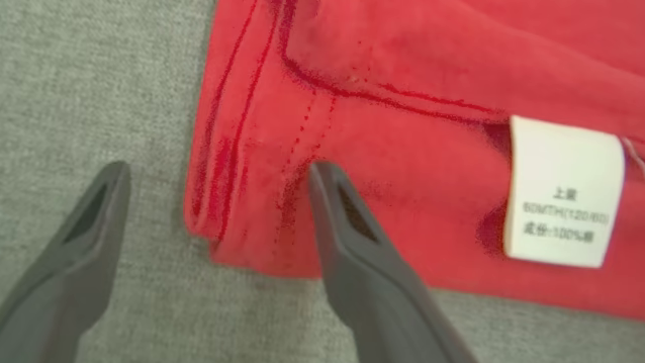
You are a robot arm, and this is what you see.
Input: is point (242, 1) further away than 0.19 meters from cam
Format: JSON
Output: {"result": false}
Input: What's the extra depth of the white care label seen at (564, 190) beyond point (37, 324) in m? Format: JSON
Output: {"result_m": 0.050}
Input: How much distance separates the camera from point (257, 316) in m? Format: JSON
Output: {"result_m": 0.101}
